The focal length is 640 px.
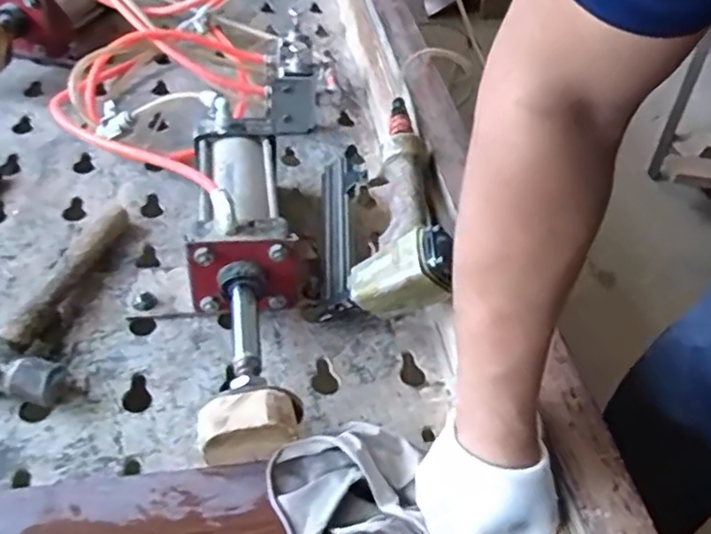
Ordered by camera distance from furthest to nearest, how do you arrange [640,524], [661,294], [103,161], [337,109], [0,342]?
1. [661,294]
2. [337,109]
3. [103,161]
4. [0,342]
5. [640,524]

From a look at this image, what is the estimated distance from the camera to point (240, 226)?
61.5 cm

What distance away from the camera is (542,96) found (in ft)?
1.04

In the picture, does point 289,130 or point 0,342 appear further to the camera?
point 289,130

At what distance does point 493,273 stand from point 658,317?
1.53 meters

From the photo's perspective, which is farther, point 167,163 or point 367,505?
point 167,163

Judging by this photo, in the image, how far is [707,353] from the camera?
0.57 meters

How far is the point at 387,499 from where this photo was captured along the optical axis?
1.611 feet

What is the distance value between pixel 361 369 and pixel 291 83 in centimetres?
41.2

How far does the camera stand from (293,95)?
0.86 meters

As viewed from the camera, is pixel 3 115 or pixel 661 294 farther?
pixel 661 294

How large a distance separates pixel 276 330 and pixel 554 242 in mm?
366

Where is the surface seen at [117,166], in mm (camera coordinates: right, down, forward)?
(-305, -128, 818)

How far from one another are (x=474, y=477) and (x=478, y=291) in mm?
146

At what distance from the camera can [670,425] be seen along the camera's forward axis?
2.195 feet

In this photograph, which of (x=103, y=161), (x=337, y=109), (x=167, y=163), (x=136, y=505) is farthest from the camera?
(x=337, y=109)

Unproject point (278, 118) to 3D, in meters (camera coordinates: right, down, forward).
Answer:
(-0.105, -0.201, 0.869)

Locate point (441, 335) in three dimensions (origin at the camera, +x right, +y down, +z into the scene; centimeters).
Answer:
(9.1, 7.3, 67.7)

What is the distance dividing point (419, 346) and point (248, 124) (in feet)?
1.04

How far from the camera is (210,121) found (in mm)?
712

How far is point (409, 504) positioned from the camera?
49.1 centimetres

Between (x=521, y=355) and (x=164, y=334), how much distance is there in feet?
1.27

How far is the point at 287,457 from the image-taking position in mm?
509
